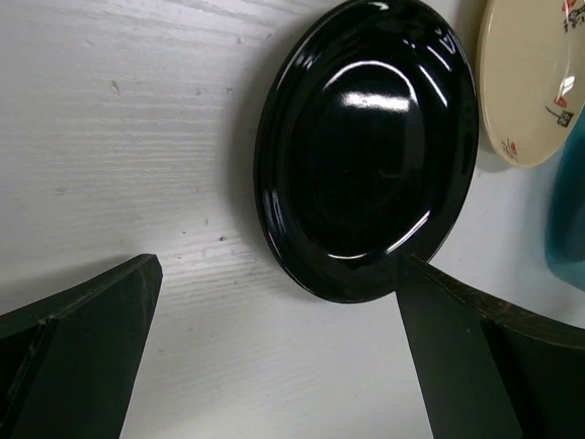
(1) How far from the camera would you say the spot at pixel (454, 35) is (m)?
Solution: Roughly 0.199m.
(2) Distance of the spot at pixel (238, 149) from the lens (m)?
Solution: Roughly 0.168m from the viewpoint.
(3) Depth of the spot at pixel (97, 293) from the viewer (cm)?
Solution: About 10.3cm.
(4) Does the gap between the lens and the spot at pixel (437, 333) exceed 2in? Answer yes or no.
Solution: yes
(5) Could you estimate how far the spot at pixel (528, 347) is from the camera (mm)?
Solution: That's 67mm.
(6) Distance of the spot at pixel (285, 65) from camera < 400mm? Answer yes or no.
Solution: yes
